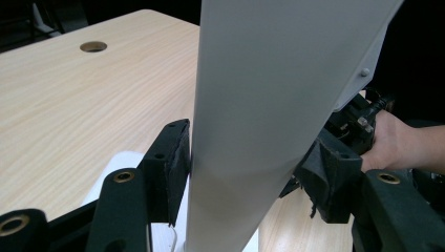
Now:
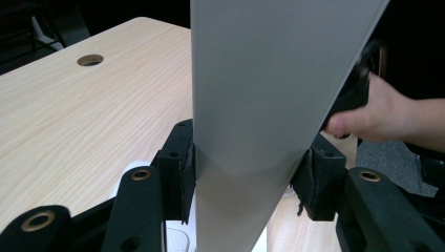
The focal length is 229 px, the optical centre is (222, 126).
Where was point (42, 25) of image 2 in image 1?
[42, 14]
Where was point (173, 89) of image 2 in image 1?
[178, 81]
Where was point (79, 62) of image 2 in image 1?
[82, 47]
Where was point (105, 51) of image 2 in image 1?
[109, 39]
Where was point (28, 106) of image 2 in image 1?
[26, 87]
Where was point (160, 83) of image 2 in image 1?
[164, 74]
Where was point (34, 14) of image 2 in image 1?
[35, 1]
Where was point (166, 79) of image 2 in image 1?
[171, 71]
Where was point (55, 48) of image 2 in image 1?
[54, 36]
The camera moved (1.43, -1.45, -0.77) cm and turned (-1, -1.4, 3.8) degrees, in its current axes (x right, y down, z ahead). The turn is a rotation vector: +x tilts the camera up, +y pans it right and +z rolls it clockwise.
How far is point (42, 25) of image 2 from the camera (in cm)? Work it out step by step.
Match in image 1: (42, 14)
Lens distortion: small
Without the rotation = (42, 14) rotated by (1, 1.4, -3.8) degrees = (42, 23)
Shift in y = 23 - 25 = -2 px, too small to triangulate
Depth by eye ≈ 158.2 cm
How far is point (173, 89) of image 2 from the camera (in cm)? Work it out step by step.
Match in image 1: (178, 81)
Lens distortion: small
Without the rotation = (178, 81) rotated by (1, 1.4, -3.8) degrees = (181, 80)
Shift in y = 80 - 89 = -9 px, too small to triangulate
Depth by eye ≈ 40.8 cm
